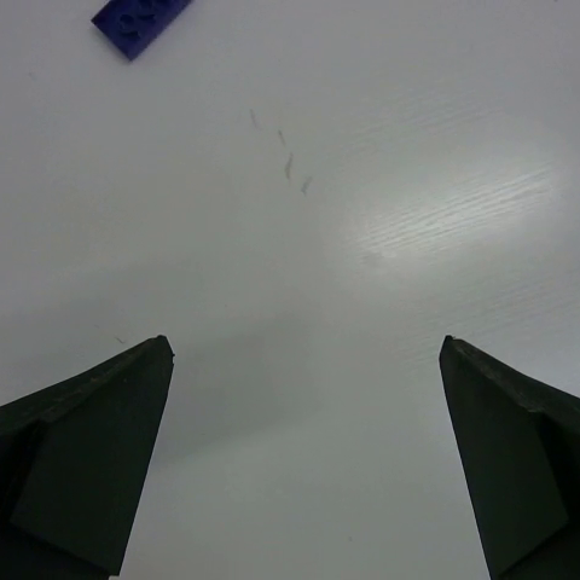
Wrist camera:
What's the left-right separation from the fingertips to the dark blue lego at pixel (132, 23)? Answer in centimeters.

11.8 to the left

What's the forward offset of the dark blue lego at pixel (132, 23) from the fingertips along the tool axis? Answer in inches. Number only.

9.9

